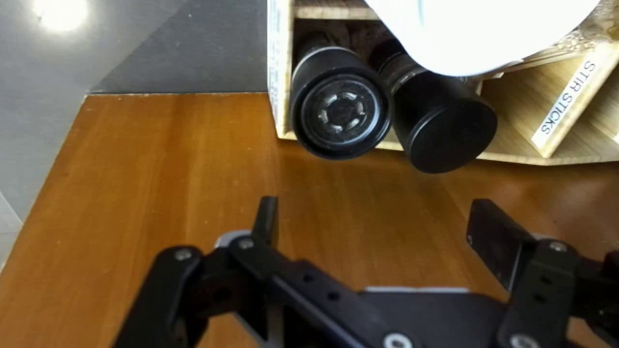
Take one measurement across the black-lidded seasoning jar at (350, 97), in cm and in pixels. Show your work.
Actual size ≈ 6.0 cm
Opposite edges: (290, 93), (392, 100)
Apparent size = √((392 − 290)² + (100 − 93)²) = 102 px
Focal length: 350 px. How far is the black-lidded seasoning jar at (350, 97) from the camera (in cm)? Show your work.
Depth = focal length × actual size ÷ apparent size = 350 × 6.0 ÷ 102 = 20.6 cm
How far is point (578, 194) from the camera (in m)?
0.282
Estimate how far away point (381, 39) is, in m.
0.300
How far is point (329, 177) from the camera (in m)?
0.271
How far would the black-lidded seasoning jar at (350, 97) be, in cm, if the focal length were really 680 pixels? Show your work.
Depth = focal length × actual size ÷ apparent size = 680 × 6.0 ÷ 102 = 40.0 cm
